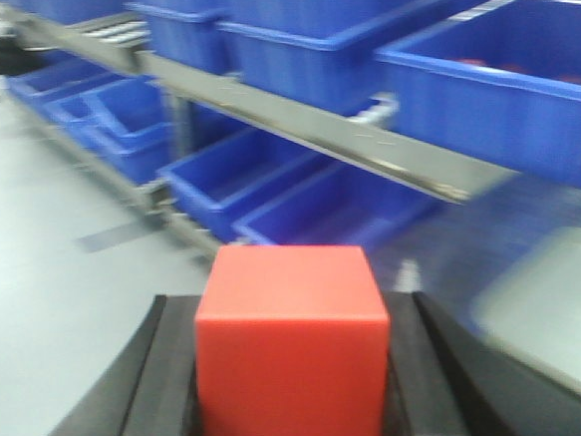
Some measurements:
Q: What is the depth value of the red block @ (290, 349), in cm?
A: From where the picture was taken, the red block @ (290, 349) is about 8.6 centimetres away.
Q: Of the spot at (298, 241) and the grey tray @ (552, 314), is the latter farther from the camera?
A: no
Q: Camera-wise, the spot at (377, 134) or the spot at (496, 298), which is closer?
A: Checking the spot at (377, 134) against the spot at (496, 298), the one with less depth is the spot at (496, 298).
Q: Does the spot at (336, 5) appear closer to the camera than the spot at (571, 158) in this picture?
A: no
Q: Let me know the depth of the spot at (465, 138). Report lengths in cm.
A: The depth of the spot at (465, 138) is 81.7 centimetres.
